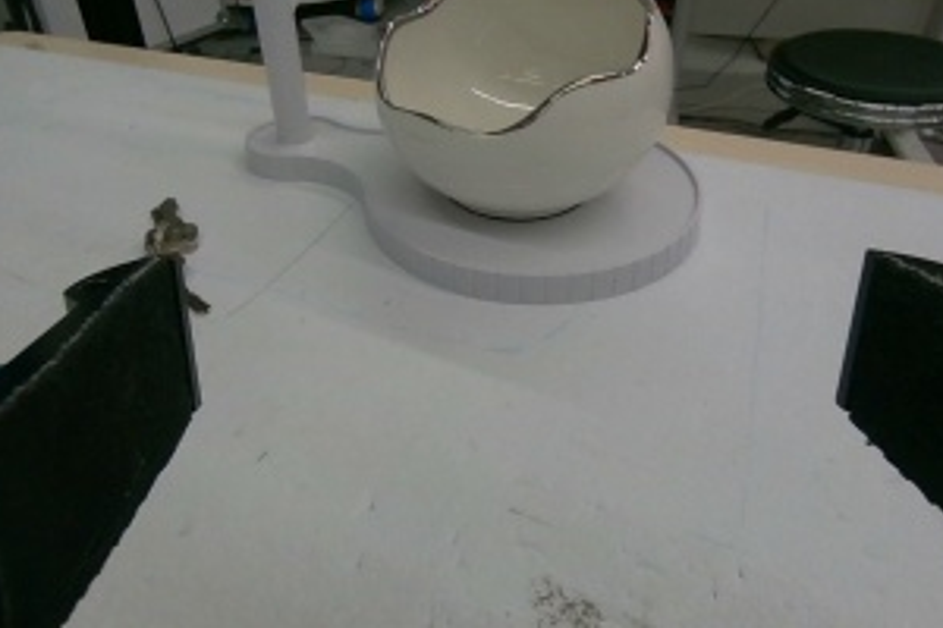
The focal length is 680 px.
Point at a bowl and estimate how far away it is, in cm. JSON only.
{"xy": [523, 73], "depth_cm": 35.8}
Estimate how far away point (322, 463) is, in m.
0.224
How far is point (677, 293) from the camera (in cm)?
29.1
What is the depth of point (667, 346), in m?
0.265
